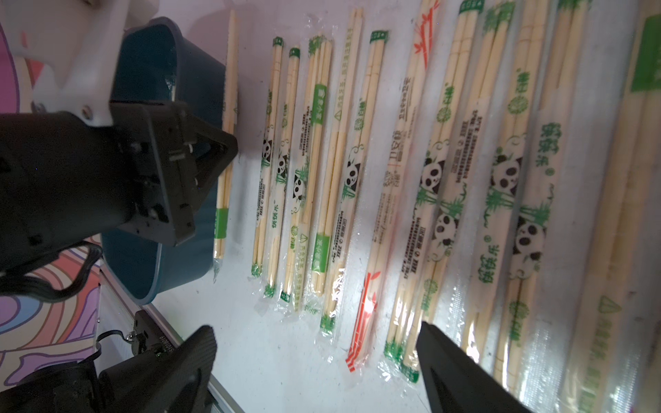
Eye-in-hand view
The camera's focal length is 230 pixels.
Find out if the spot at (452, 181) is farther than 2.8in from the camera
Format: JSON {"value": true}
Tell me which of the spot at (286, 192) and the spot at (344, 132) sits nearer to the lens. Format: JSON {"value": "spot at (344, 132)"}
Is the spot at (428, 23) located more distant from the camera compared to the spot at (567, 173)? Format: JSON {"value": true}
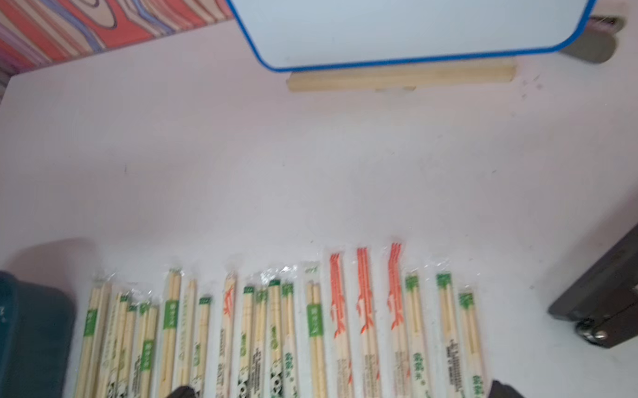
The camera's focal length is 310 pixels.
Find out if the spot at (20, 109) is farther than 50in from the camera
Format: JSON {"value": false}
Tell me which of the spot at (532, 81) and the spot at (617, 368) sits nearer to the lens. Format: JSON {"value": "spot at (617, 368)"}
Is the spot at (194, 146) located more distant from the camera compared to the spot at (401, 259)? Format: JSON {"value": true}
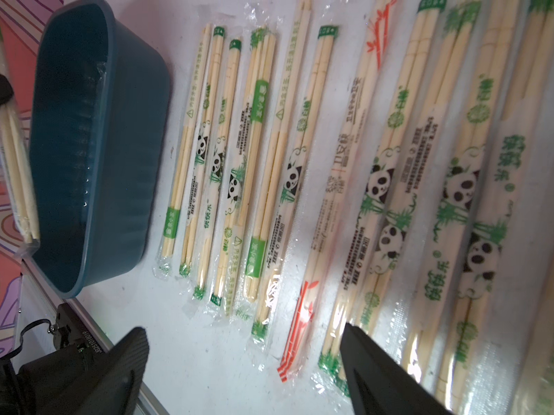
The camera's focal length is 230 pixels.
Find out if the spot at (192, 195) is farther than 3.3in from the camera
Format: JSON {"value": true}
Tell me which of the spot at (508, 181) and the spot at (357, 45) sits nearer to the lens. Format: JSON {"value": "spot at (508, 181)"}
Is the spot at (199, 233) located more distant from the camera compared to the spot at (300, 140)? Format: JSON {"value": true}
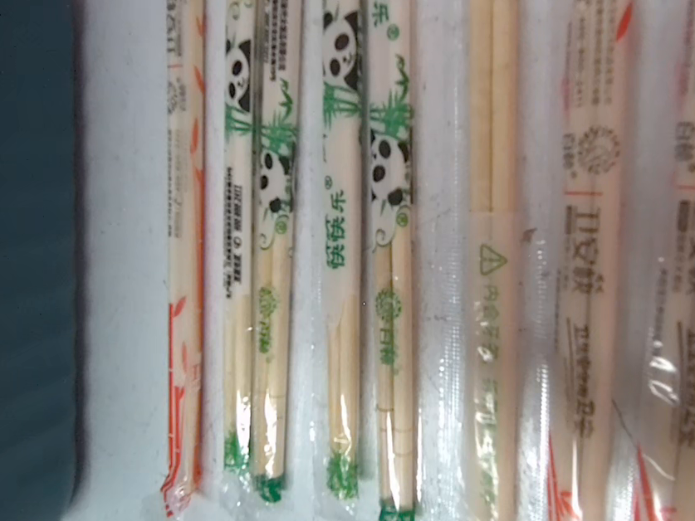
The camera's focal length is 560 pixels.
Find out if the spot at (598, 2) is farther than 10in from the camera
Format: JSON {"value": false}
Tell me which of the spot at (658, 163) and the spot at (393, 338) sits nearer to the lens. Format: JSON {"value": "spot at (658, 163)"}
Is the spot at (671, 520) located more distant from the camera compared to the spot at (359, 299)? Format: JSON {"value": false}
